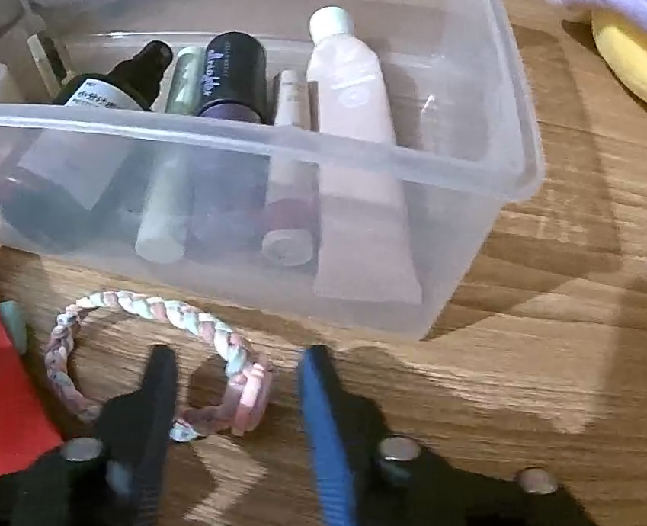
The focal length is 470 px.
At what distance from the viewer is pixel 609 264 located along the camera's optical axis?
0.498ft

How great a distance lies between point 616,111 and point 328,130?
160mm

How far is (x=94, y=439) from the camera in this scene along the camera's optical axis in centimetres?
7.2

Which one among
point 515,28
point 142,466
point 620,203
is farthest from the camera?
point 515,28

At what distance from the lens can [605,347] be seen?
0.442ft

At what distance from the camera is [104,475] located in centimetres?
6.8

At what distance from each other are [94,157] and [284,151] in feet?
0.142

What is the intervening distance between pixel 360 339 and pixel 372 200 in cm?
6.2

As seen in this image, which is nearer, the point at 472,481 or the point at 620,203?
the point at 472,481

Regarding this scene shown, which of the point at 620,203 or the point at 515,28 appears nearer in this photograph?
the point at 620,203

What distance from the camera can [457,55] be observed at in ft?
0.562

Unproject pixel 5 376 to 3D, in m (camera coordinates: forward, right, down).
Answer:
(0.104, -0.085, 0.032)

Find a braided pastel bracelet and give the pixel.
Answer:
[166,311]

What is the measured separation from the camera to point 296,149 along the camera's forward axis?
0.251 feet

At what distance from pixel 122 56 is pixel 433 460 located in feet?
0.791

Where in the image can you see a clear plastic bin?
[166, 127]

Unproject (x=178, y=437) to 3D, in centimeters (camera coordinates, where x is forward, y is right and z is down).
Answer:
(11.7, -3.7, 4.8)

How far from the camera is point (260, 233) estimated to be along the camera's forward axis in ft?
0.338

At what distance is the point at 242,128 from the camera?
78 mm
